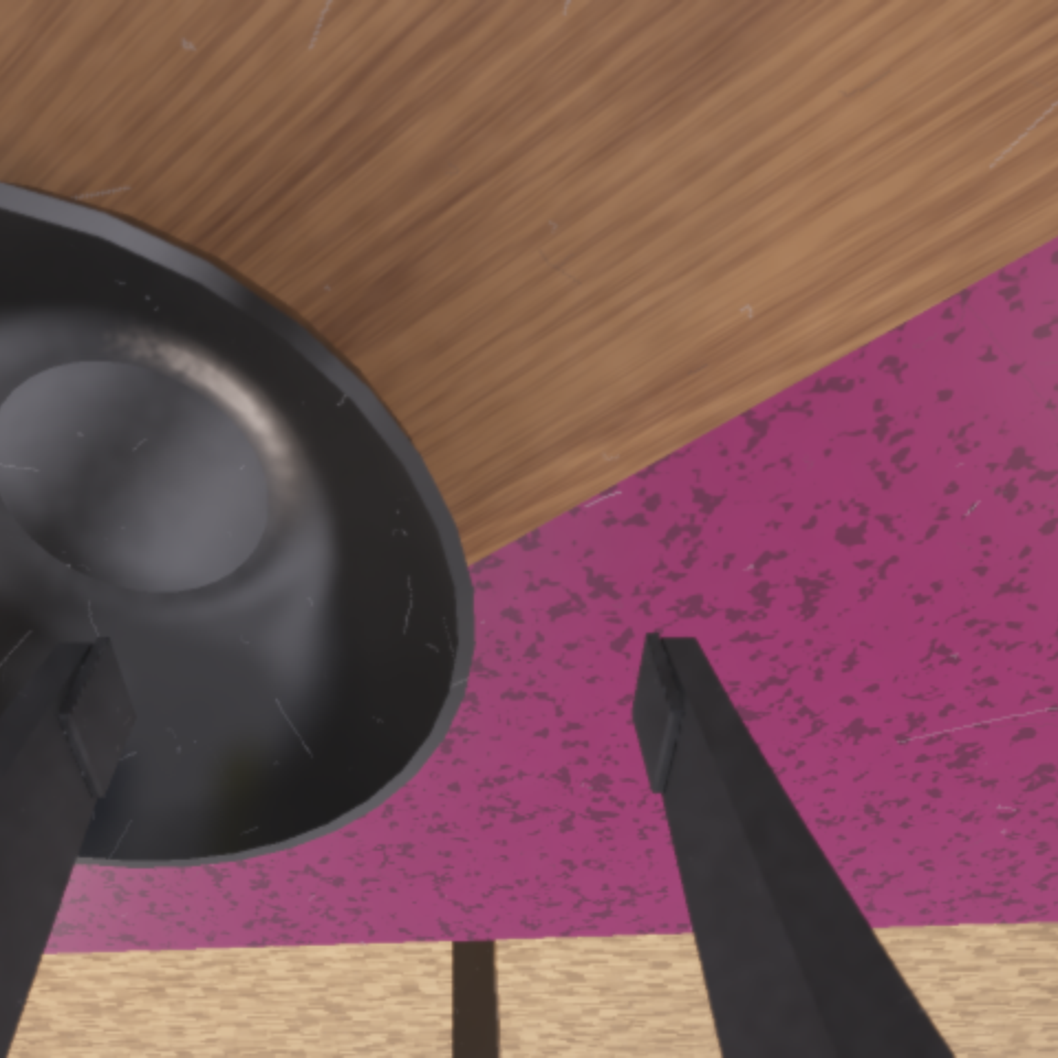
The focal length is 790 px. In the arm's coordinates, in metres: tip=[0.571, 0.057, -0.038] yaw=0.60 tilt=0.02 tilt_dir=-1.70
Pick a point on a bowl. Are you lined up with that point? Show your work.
Bowl: pixel (71, 499)
Going straight down, the gripper lands at: (396, 518)
Error right in the image ≈ -0.073 m
Error up in the image ≈ -0.009 m, after correcting for the viewing angle (in raw pixels, the point is above the landing spot)
Image right, in the arm's axes = (cos(yaw), sin(yaw)) = (cos(0.60), sin(0.60)) = (0.825, 0.565)
Image up, in the arm's axes = (-sin(yaw), cos(yaw)) = (-0.565, 0.825)
Move = error right × image right + error up × image up = -0.073 × (0.825, 0.565) + (-0.009) × (-0.565, 0.825) = (-0.055, -0.049) m
Target = tip + move = (0.571, 0.057) + (-0.055, -0.049) = (0.516, 0.008) m
Distance to move = √((-0.055)² + (-0.049)²) = 0.074 m
Lined up (within 0.02 m)? 0.074 ≥ 0.02, so no
